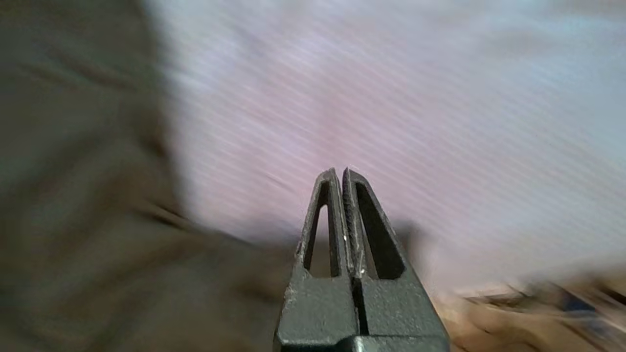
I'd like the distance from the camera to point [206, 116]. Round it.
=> approx. 24 cm
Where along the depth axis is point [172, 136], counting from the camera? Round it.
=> approx. 24 cm
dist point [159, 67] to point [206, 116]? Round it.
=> approx. 5 cm
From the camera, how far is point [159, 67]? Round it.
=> approx. 23 cm
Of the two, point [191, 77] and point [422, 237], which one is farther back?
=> point [422, 237]
